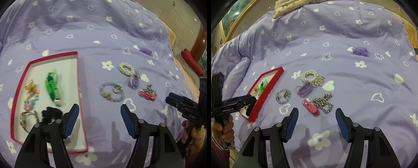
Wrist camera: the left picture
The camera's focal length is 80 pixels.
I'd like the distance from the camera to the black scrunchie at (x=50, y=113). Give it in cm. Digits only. 13.4
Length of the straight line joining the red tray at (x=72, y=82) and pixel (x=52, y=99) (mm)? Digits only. 71
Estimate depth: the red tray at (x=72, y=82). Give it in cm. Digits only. 20.8
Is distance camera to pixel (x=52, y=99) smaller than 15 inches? Yes.
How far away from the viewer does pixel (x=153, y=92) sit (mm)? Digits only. 226
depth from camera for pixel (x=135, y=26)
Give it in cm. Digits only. 40.2
